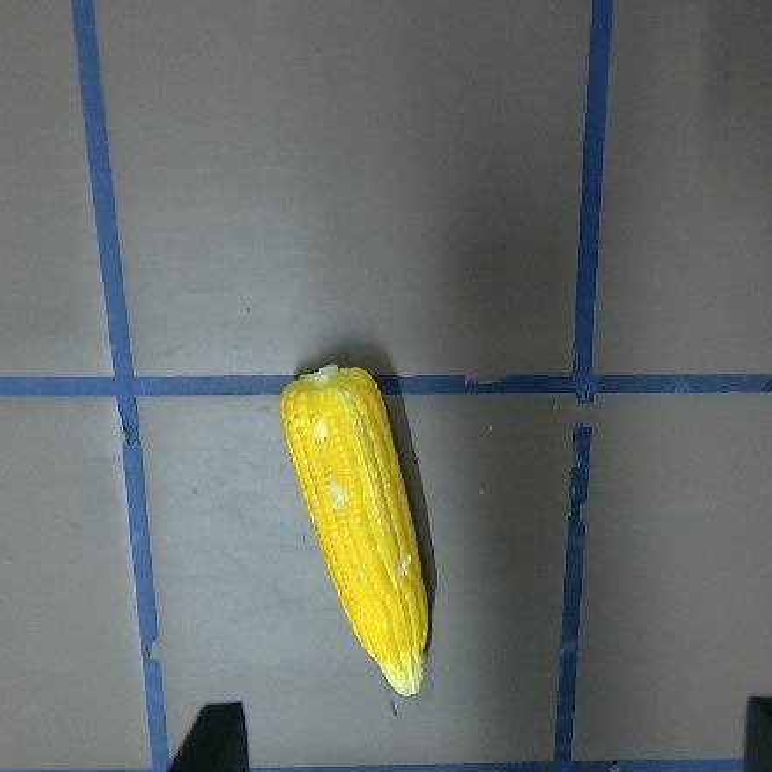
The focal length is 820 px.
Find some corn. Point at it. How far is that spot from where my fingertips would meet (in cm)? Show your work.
Where the fingertips would meet: pixel (489, 719), depth ≈ 16.0 cm
Corn: pixel (334, 409), depth ≈ 37.7 cm
Ahead = object depth − fingertip depth = 37.7 − 16.0 = 21.7 cm
Right of the fingertips ≈ -5.5 cm
Down from the fingertips ≈ -6.5 cm
Total distance = √(ahead² + right² + down²) = √(21.7² + (-5.5)² + (-6.5)²) = 23.3 cm
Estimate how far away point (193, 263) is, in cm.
40.1
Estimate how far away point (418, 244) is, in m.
0.402
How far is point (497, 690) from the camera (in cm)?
47.2
